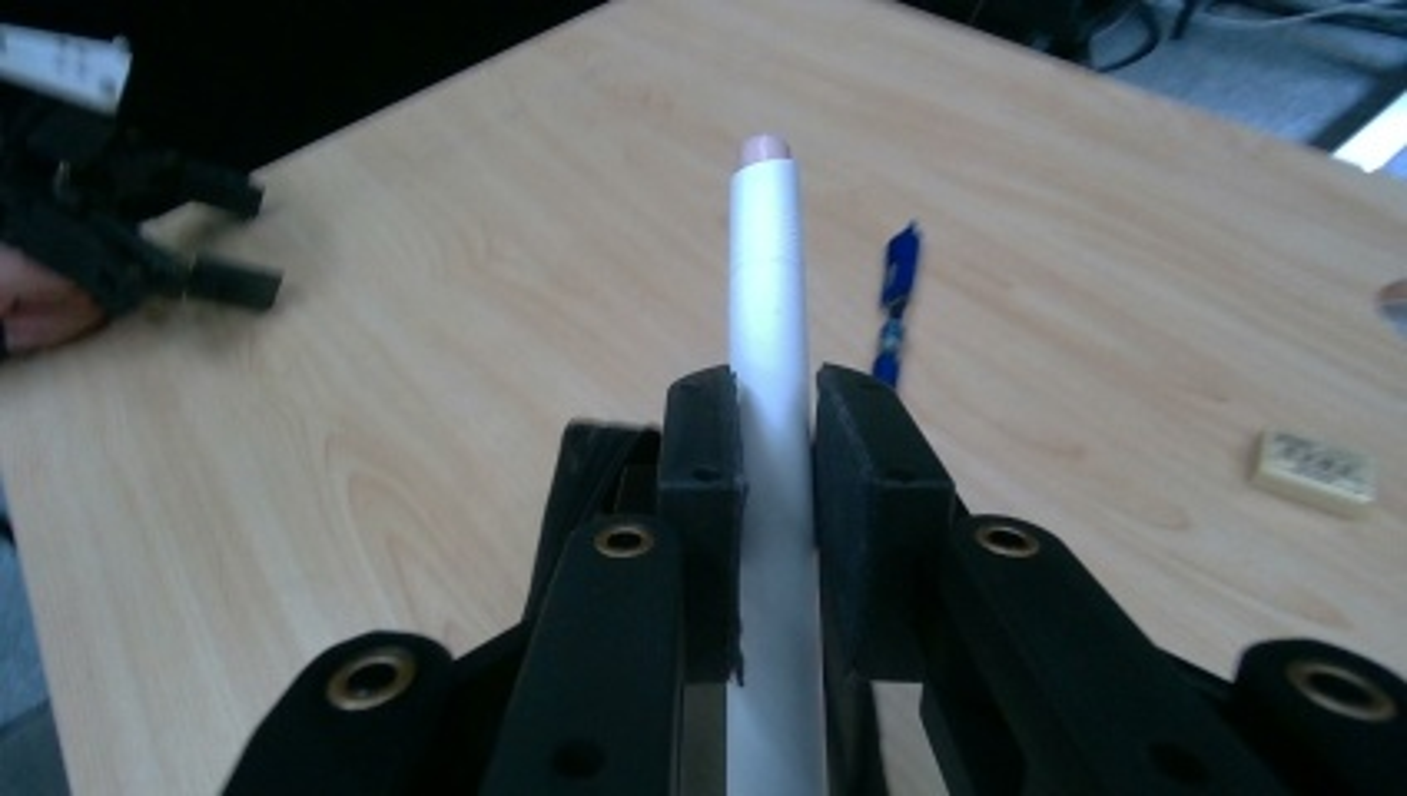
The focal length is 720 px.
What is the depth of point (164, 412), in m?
0.349
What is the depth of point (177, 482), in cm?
32.1
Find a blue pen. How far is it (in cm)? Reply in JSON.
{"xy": [900, 257], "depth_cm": 34.7}
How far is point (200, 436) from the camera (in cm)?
33.7
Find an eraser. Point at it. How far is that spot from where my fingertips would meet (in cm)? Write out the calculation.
Where the fingertips would meet: at (759, 439), depth ≈ 11.2 cm
Eraser: at (1312, 472), depth ≈ 25.3 cm
Ahead = object depth − fingertip depth = 25.3 − 11.2 = 14.1 cm
Right of the fingertips ≈ 20.7 cm
Down from the fingertips ≈ 2.0 cm
Straight-line distance = √(ahead² + right² + down²) = √(14.1² + 20.7² + 2.0²) = 25.1 cm
